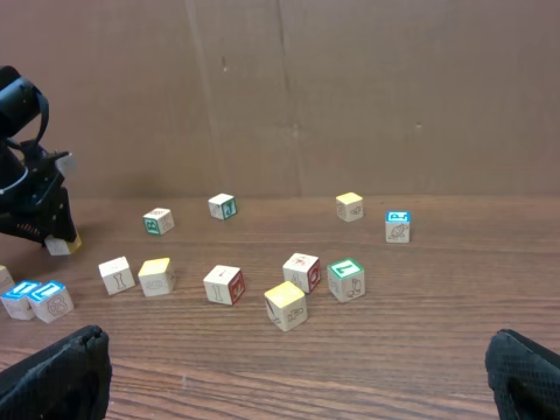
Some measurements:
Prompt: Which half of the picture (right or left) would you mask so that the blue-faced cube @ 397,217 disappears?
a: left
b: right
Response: b

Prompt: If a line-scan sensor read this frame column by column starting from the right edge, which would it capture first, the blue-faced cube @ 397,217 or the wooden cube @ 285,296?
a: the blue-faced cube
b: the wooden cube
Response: a

